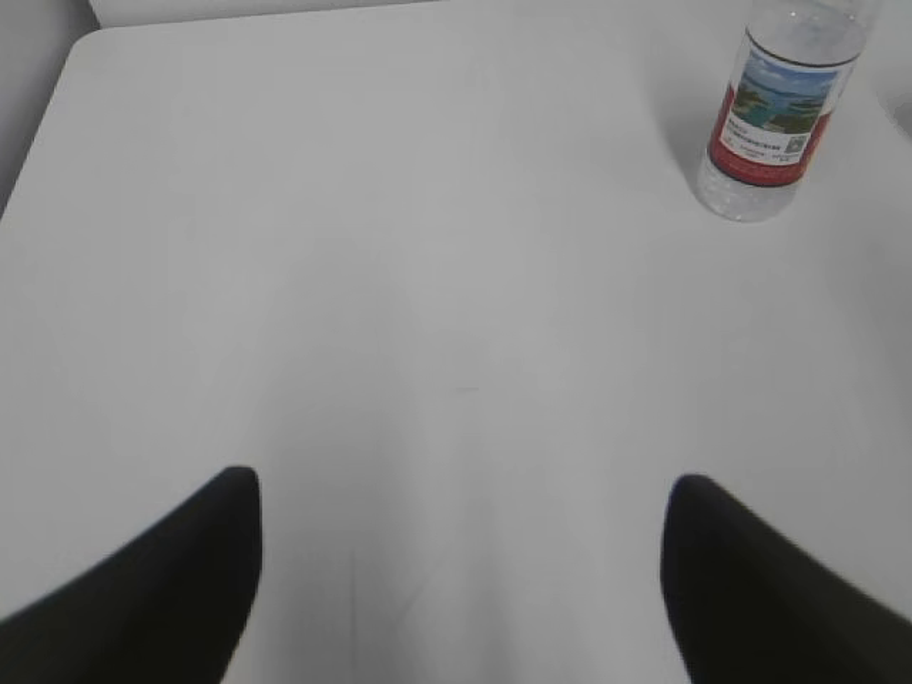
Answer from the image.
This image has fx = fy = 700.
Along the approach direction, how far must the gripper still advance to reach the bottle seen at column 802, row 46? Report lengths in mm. 292 millimetres more.
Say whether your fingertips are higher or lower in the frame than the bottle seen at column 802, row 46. In the frame, the fingertips appear lower than the bottle seen at column 802, row 46.
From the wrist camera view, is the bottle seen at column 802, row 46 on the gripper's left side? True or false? False.
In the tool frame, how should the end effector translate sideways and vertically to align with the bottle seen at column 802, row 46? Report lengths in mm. Move 175 millimetres to the right and 73 millimetres up.
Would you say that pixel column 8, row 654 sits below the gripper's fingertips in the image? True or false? True.
